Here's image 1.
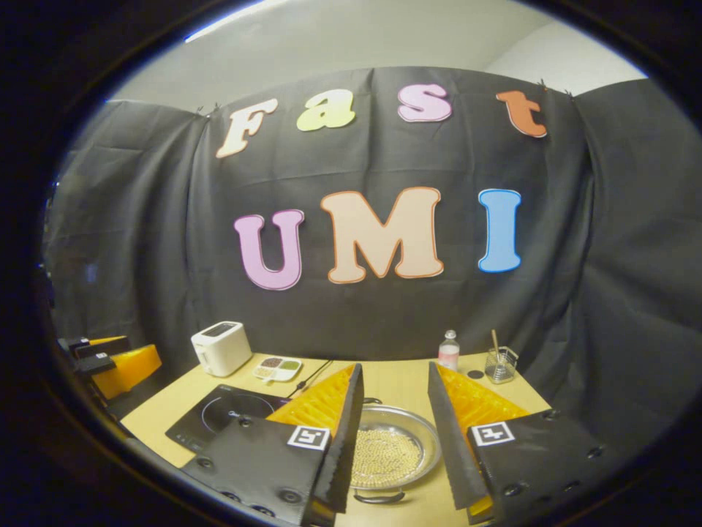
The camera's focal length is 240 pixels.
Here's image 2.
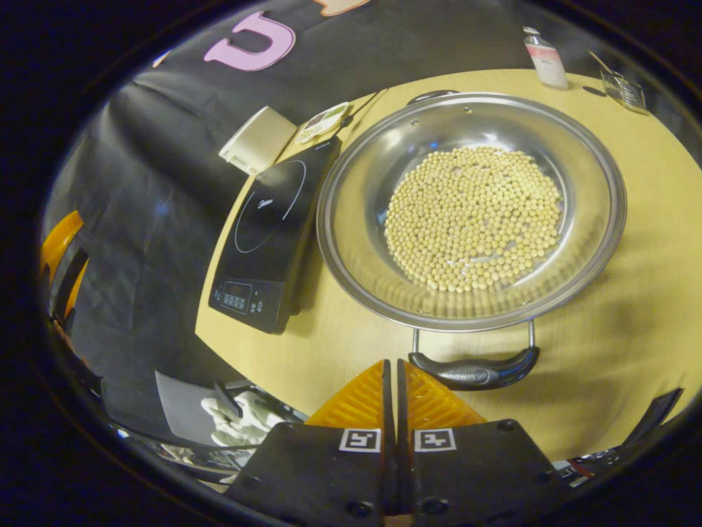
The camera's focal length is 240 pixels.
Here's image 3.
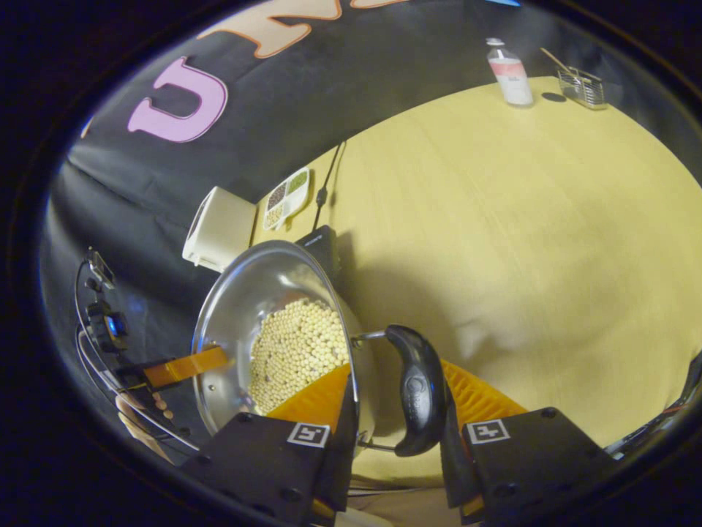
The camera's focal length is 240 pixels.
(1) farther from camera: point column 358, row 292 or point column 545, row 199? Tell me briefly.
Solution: Point column 358, row 292 is further.
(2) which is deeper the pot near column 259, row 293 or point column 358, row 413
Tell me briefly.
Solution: The farther one is the pot near column 259, row 293.
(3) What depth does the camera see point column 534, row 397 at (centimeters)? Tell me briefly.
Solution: Maybe 14.6 centimeters.
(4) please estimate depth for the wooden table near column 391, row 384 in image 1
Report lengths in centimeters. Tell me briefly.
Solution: Approximately 60.1 centimeters.
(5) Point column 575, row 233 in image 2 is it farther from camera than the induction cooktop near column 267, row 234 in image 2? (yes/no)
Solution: No.
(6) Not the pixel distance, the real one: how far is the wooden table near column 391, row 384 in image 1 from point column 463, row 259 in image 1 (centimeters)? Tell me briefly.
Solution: ~49.3 centimeters
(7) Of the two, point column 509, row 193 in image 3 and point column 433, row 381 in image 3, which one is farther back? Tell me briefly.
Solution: I think point column 509, row 193 in image 3.
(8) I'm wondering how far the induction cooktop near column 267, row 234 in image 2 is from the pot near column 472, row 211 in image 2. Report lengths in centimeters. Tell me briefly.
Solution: ~28.0 centimeters
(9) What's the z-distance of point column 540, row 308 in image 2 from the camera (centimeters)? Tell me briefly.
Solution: Close to 10.1 centimeters.
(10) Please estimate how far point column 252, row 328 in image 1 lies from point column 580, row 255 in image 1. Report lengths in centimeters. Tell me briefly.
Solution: They're about 129.1 centimeters apart.
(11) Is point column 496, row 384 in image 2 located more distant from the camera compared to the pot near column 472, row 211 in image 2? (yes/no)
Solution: No.
